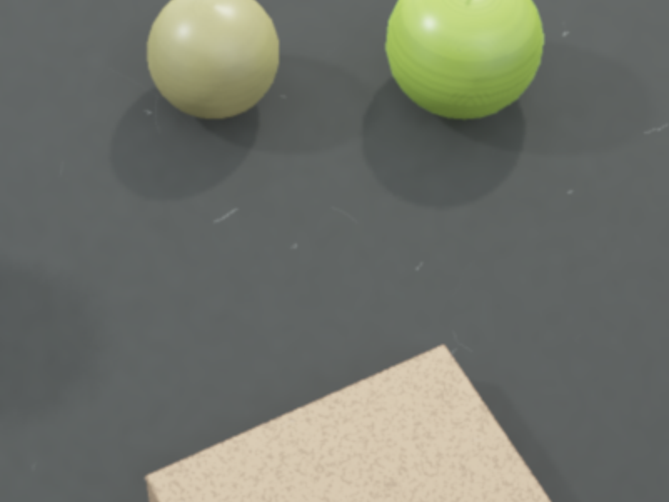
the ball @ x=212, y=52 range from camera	696 mm
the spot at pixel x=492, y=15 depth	701 mm
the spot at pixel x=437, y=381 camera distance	632 mm
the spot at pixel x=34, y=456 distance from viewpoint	630 mm
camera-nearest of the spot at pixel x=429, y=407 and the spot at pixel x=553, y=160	the spot at pixel x=429, y=407
